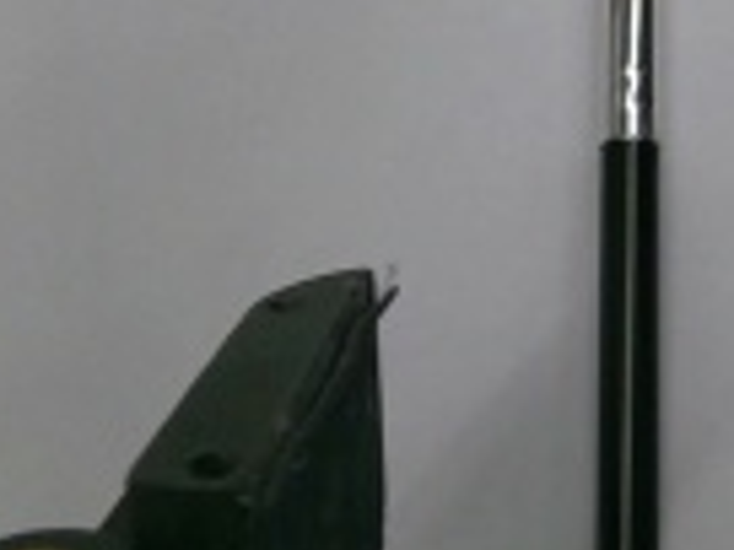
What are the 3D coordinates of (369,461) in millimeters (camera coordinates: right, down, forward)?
(1, 15, 96)

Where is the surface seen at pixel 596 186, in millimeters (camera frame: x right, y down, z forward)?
(30, -11, 148)

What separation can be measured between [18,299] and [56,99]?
0.027m

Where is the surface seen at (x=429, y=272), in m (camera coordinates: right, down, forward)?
(0.008, 0.000, 0.147)

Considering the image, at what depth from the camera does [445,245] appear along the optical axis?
0.486 feet

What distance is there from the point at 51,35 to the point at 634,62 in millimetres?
78

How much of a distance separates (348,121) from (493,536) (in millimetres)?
57

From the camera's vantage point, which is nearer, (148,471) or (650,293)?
(148,471)

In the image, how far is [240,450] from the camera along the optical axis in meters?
0.073

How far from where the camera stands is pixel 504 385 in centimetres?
14.2

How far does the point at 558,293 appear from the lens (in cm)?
14.4

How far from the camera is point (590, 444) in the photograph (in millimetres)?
138

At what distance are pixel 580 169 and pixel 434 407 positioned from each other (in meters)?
0.036

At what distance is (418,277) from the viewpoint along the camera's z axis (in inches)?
5.81

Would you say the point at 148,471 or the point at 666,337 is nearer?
the point at 148,471

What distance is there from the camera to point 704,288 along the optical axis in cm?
14.1

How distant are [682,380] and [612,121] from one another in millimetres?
35

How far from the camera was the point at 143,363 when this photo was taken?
149 millimetres

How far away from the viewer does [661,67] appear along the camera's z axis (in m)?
0.151
